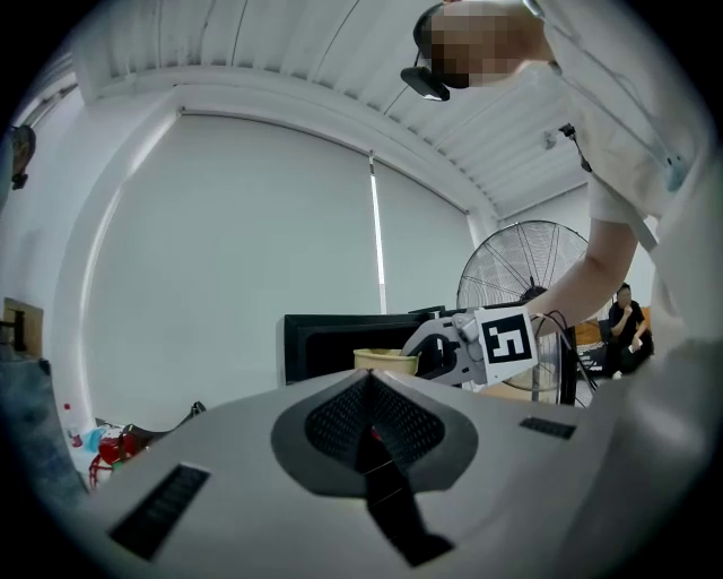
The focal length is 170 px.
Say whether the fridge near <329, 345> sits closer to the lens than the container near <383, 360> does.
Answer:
No
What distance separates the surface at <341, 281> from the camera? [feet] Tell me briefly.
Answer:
Depth: 3.2 feet.
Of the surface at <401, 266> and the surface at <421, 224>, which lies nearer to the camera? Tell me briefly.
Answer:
Looks like the surface at <401, 266>.
